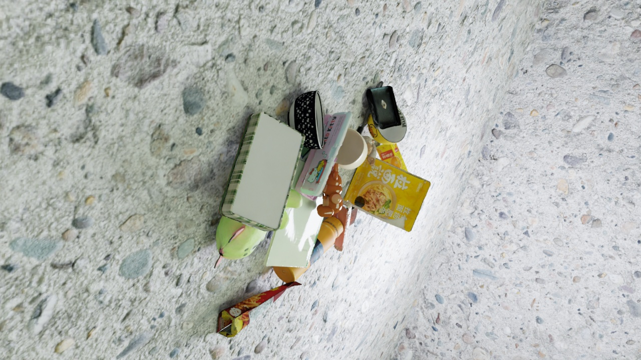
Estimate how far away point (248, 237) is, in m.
0.884
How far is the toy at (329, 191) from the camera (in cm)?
110.6
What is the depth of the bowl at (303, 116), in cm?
95.3
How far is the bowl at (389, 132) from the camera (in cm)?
130.1
